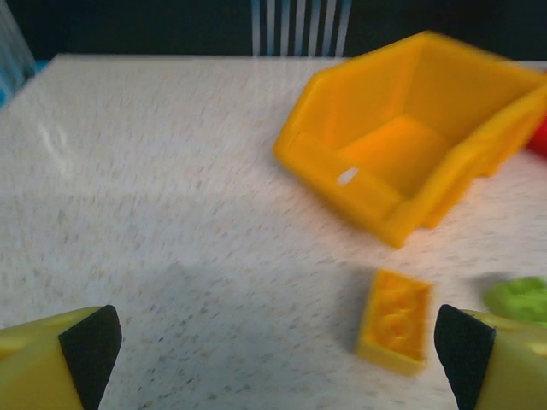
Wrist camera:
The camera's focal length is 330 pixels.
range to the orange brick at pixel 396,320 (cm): 17
